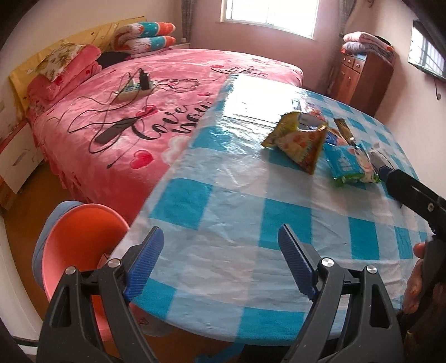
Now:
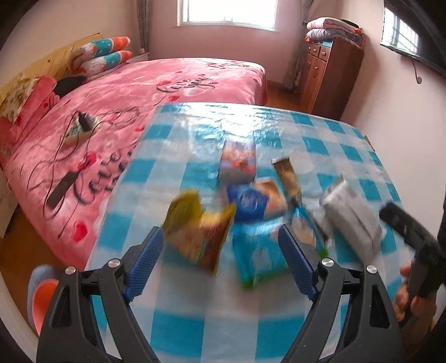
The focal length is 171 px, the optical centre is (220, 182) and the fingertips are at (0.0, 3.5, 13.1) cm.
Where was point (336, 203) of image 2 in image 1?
[378, 154]
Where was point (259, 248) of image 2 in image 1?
[343, 157]
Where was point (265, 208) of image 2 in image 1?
[337, 141]
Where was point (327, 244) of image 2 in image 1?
[377, 175]
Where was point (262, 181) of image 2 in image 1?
[330, 128]
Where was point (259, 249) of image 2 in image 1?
[343, 157]
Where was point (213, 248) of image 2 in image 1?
[315, 148]
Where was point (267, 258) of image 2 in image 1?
[349, 164]
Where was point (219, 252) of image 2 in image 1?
[317, 153]
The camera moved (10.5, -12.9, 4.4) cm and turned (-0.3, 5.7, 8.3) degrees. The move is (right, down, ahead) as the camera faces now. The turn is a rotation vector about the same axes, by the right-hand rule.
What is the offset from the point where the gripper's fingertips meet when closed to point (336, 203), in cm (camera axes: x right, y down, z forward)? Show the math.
Same point in image 1: (378, 154)
Lens distortion: too large to triangulate
Depth ≈ 20.7 cm
Right of the camera ≈ 16.9 cm
Down from the camera ≈ 3.0 cm
Offset = (right, down, depth) - fingertips = (16.9, 3.0, 20.7) - (0.0, 3.5, 13.1) = (16.9, -0.5, 7.6) cm
Would closing now pinch that exact spot? no
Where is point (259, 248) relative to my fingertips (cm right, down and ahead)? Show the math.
Same point in image 1: (343, 157)
Lens distortion: too large to triangulate
Depth ≈ 16.4 cm
Right of the camera ≈ 4.1 cm
Down from the camera ≈ 6.8 cm
Offset = (right, down, depth) - fingertips = (4.1, 6.8, 16.4) - (0.0, 3.5, 13.1) = (4.1, 3.3, 3.3) cm
Would closing now pinch that exact spot? no
